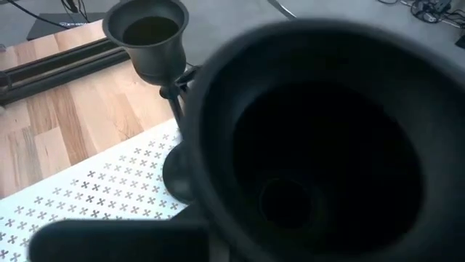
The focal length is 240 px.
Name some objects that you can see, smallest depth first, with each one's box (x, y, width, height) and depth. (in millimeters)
black goblet: [103, 0, 95, 204], 99 mm
white patterned placemat: [0, 119, 186, 143], 229 mm
black metal rail: [0, 38, 129, 68], 491 mm

